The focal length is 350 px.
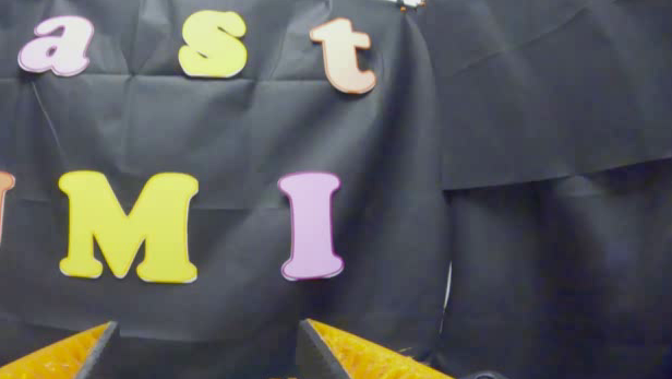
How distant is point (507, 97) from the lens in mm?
776

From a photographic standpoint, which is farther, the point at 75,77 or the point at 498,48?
the point at 498,48

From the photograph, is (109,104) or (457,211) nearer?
(109,104)

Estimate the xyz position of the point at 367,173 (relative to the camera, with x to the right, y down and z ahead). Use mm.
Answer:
(81, -46, 893)

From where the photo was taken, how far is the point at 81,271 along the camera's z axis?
615 millimetres

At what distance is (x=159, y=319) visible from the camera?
677 mm

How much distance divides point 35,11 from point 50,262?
79.9 cm

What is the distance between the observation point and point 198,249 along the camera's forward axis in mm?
731

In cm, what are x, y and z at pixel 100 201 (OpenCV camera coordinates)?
(-50.9, 3.7, 64.8)

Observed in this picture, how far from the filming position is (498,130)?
2.663 ft

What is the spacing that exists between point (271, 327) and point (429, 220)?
506 millimetres

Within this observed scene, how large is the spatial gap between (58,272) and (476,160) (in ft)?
3.502

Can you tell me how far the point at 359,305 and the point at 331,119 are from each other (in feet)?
1.797

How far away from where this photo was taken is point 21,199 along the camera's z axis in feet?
1.835

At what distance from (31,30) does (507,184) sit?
130.9 centimetres

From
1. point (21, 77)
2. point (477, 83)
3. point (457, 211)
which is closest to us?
point (21, 77)

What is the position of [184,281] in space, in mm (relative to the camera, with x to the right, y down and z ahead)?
(-325, 243, 713)

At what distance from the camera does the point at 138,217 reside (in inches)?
26.88

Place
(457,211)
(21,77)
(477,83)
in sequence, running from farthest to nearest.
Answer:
(457,211)
(477,83)
(21,77)

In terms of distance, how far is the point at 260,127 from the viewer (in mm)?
807

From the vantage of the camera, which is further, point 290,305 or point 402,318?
point 402,318

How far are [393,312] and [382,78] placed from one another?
71.9cm

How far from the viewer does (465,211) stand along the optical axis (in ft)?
3.035
